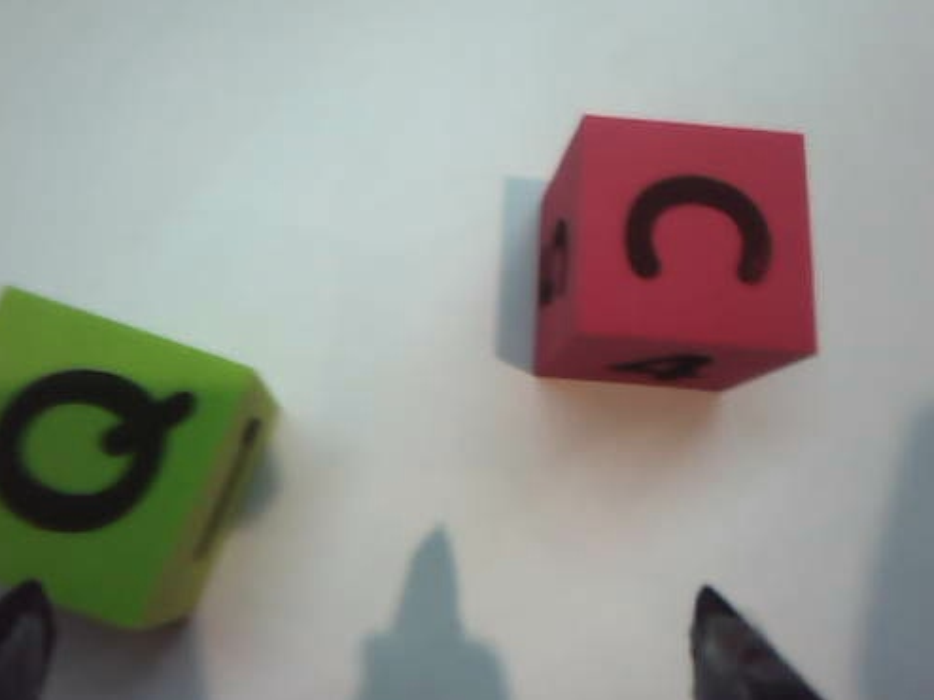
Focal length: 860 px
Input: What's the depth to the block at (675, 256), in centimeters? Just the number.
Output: 18.2
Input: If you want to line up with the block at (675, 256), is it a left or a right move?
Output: right
